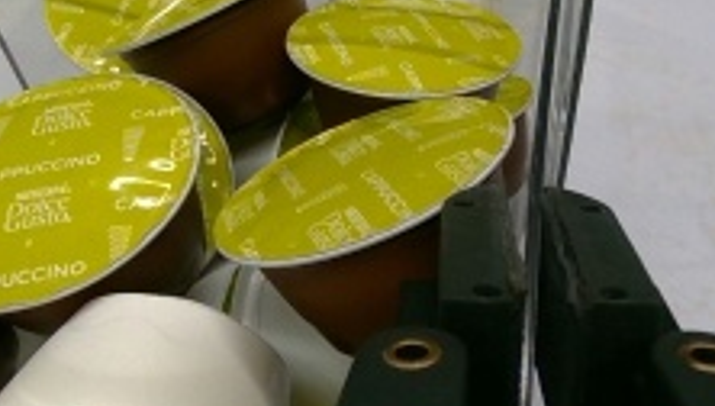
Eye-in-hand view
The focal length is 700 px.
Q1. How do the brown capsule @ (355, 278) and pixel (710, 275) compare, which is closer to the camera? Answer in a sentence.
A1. Comparing the brown capsule @ (355, 278) with pixel (710, 275), the nearer to the camera is the brown capsule @ (355, 278).

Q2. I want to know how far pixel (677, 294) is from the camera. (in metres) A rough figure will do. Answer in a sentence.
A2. Looking through the camera, pixel (677, 294) is about 0.21 metres away.

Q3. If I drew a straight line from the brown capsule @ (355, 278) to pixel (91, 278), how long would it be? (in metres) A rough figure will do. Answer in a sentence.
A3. From the brown capsule @ (355, 278) to pixel (91, 278) it is 0.04 metres.

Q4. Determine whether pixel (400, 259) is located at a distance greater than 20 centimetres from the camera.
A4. no

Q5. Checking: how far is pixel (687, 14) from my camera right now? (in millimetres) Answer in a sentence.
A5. Pixel (687, 14) sits 318 millimetres from the camera.

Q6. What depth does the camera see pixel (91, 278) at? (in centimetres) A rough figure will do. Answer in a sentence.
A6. Pixel (91, 278) has a depth from the camera of 11 centimetres.

